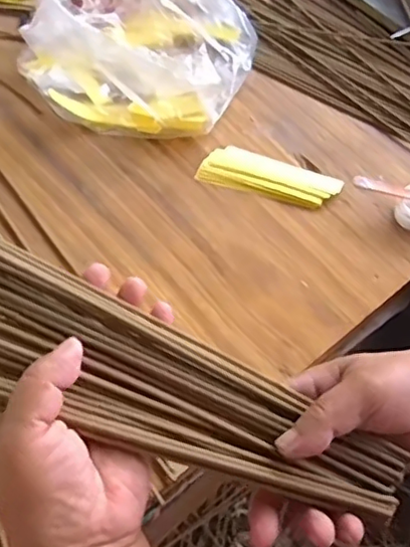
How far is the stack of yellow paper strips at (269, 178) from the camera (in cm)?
55.9
